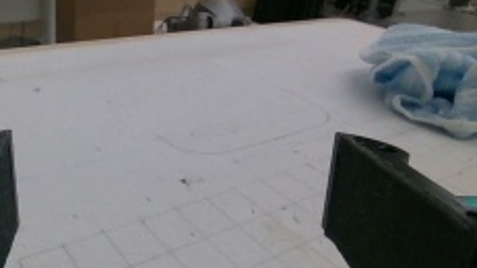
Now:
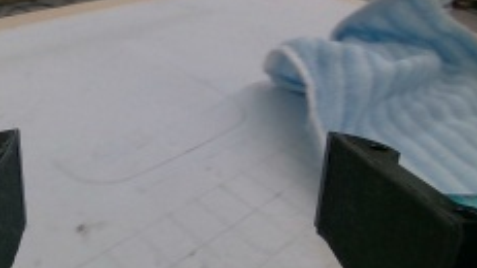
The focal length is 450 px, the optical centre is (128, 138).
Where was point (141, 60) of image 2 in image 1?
[229, 73]
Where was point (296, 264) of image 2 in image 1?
hidden
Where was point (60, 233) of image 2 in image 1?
[166, 183]
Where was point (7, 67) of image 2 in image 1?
[111, 69]
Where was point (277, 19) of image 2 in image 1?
[358, 51]
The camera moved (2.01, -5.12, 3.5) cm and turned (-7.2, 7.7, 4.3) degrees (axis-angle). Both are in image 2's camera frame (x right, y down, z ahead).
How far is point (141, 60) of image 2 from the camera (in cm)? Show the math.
Match in image 1: (229, 73)
Lens distortion: small
Without the rotation = (229, 73) rotated by (7.2, -7.7, -4.3) degrees = (162, 11)
Shift in y = 11 - 60 = -49 px
Pixels from centre = 11 - 138 = -127 px
Depth = (focal length * move down - pixels from centre * move ahead) / shift = (450 * (-5.12) - (-127) * 3.5) / (-49) = (-2304 - (-444.5)) / (-49) = -1859.5 / (-49) = 37.9 cm
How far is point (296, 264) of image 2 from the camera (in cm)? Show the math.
Match in image 1: hidden, so can't triangulate
Depth: about 20.2 cm
